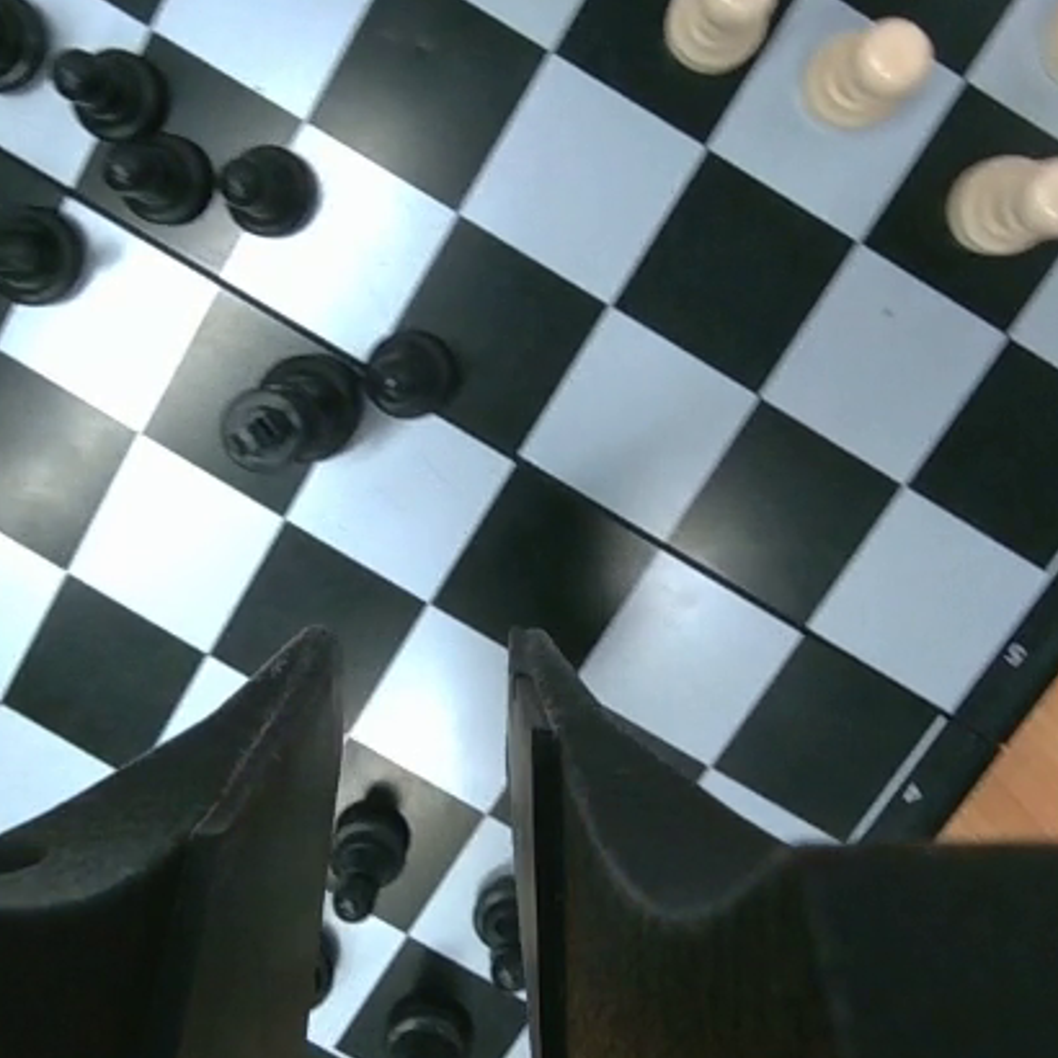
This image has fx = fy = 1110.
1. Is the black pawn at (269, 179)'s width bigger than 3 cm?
no
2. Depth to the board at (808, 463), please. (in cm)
20.2 cm
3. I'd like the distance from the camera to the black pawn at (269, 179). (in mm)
189 mm
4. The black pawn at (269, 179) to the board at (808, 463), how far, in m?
0.108 m
